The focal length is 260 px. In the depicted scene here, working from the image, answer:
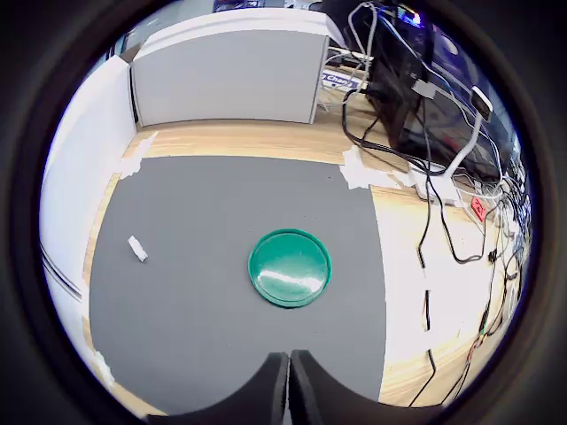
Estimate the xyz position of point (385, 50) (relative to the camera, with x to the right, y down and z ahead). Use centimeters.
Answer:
(18.6, -31.7, 29.5)

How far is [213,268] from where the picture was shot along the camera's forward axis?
252mm

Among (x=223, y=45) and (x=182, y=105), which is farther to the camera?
(x=182, y=105)

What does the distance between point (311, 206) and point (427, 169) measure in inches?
8.38

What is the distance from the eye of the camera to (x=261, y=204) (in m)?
0.300

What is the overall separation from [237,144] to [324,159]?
130 millimetres

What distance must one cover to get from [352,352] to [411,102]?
1.152 ft

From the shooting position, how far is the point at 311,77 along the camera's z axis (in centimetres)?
30.9

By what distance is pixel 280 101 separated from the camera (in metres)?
0.357

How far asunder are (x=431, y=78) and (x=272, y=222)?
1.052ft

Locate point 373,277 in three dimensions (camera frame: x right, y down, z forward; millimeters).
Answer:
(97, 65, 260)

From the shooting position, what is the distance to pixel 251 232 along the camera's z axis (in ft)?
0.918

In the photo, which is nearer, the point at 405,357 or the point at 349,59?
the point at 405,357

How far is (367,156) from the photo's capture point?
36.6 centimetres

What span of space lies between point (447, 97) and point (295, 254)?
0.347 m

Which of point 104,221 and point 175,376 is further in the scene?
point 104,221

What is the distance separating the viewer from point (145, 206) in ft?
0.938

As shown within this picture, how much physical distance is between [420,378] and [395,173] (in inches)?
12.75

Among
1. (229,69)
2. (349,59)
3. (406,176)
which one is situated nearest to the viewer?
(229,69)

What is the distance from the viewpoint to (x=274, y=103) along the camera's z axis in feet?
1.184

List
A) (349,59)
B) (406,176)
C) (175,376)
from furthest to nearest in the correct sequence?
(349,59) > (406,176) > (175,376)

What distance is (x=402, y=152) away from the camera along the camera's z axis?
0.380 metres

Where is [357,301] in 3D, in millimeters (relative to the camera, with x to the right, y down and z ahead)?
(75, 87, 244)
